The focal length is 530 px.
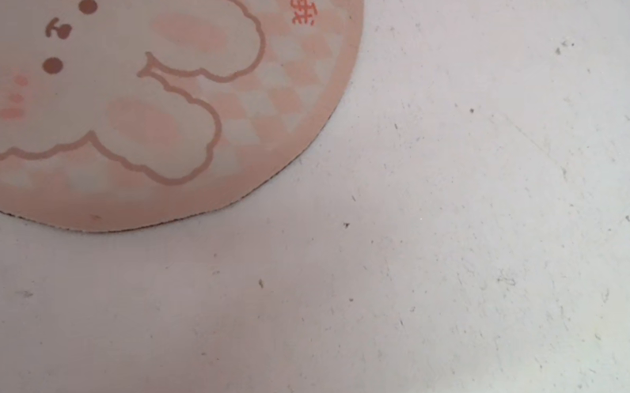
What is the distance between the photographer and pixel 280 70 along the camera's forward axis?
21.2 centimetres

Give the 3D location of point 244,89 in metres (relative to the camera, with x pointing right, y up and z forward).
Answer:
(-0.025, 0.038, 0.209)

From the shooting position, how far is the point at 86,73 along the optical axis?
0.20 m

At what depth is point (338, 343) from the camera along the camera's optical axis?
187 mm

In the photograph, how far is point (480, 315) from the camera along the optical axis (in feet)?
0.64

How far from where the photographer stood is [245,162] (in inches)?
7.91

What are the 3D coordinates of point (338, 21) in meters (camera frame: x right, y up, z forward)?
(0.011, 0.067, 0.219)

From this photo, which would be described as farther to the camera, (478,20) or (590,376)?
(478,20)

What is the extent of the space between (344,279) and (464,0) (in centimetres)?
12.8

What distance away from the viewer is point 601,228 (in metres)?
0.21

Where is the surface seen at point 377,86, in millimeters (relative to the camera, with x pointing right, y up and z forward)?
(27, 42, 215)

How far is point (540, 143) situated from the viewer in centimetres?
21.4

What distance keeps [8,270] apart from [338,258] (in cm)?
10.5

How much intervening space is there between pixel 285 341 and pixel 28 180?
0.10m

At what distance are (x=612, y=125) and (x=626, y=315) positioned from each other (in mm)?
79

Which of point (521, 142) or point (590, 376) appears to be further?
point (521, 142)

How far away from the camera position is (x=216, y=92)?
207 millimetres

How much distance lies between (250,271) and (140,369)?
44mm

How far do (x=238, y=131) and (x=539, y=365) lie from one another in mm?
140

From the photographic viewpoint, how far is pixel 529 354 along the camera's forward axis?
191 millimetres

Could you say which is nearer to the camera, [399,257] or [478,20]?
[399,257]
